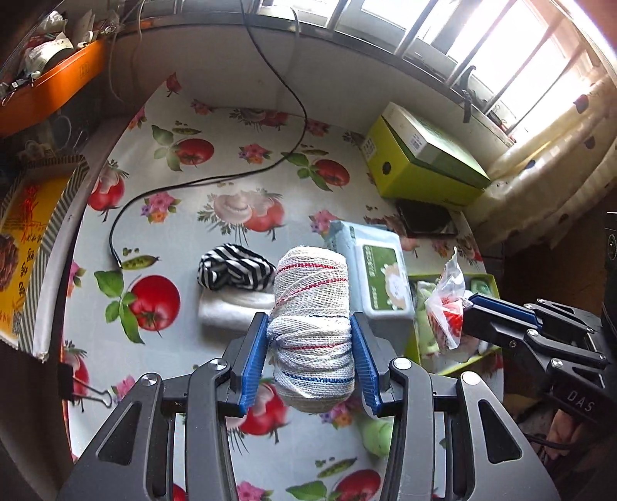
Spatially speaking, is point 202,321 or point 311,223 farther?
point 311,223

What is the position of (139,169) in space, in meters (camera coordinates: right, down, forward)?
(-0.256, -0.136, 0.277)

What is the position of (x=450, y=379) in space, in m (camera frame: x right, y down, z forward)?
(0.054, 0.045, 0.068)

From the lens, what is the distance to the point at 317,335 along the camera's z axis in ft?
0.316

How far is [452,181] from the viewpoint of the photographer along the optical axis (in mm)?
388

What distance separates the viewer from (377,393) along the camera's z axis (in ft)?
0.223

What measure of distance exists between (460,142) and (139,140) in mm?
660

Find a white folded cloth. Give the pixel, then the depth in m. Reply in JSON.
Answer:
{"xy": [227, 312], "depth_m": 0.234}

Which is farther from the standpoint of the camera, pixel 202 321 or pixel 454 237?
pixel 454 237

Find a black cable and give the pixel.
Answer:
[200, 181]

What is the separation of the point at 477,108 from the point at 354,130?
33.9cm

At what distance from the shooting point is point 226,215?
0.305 meters

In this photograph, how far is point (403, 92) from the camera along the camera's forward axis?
1.212 ft

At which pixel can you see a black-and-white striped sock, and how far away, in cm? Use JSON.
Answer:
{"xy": [231, 272], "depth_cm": 23.6}

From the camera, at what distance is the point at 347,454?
0.217 m

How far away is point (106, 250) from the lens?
226mm

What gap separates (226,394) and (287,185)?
335 mm

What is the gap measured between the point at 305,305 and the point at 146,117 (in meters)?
0.398

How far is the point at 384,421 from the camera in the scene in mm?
208

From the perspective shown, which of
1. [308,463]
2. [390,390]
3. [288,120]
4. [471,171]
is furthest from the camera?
[288,120]
